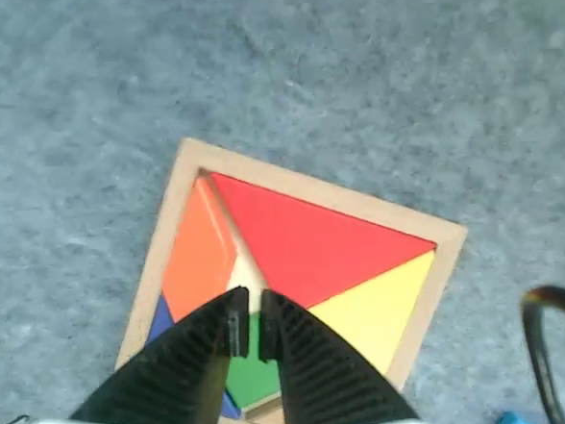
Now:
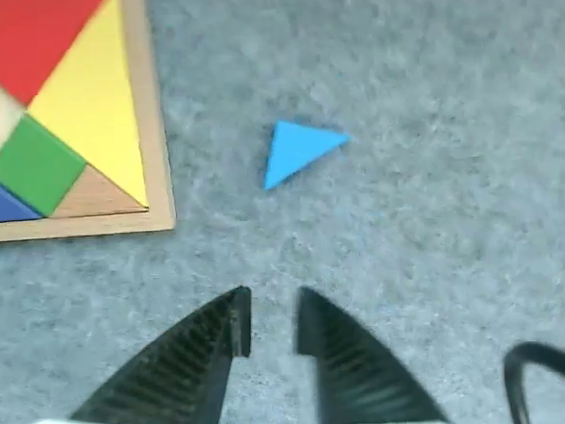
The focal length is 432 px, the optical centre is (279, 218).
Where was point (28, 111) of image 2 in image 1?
hidden
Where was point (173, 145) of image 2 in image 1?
hidden
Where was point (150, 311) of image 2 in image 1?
out of view
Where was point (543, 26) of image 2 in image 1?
out of view
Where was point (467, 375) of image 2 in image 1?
out of view
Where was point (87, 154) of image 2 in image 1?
hidden
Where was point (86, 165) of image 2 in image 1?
hidden
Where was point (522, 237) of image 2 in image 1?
out of view
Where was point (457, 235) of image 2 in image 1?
out of view
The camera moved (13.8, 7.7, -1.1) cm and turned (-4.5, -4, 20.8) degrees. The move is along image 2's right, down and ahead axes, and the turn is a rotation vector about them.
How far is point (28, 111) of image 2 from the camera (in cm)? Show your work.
Match in image 1: hidden, so can't triangulate
Depth by eye ≈ 19.8 cm
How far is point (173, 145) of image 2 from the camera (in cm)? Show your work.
Match in image 1: hidden, so can't triangulate
Depth by eye ≈ 21.1 cm
